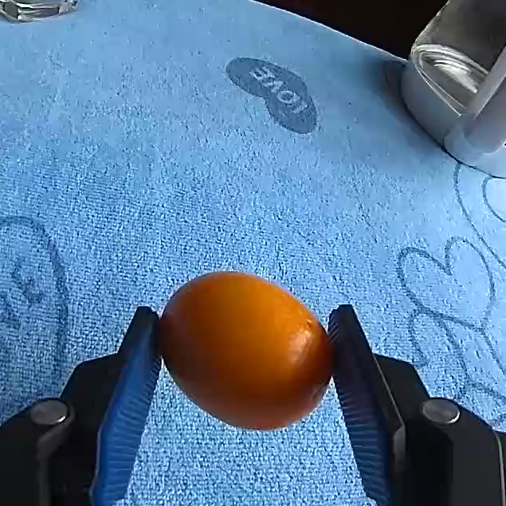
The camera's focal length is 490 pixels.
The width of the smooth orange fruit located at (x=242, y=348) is 4.2 cm.
